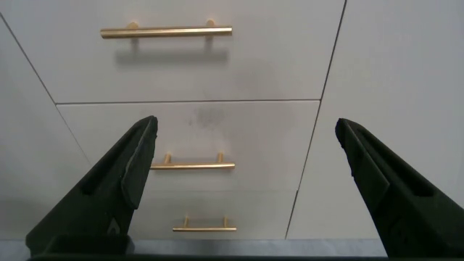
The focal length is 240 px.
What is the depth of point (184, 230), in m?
0.541
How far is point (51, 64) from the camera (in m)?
0.283
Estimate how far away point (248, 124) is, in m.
0.348
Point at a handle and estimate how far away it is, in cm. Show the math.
Pixel: (131, 32)
Edge pixels: (100, 30), (231, 27)
Size in the image = √((231 - 100)² + (30 - 27)²) = 131 px
True size ≈ 13.3 cm
Depth = focal length · true size / size in the image = 240 · 13.3 / 131 = 24.4 cm
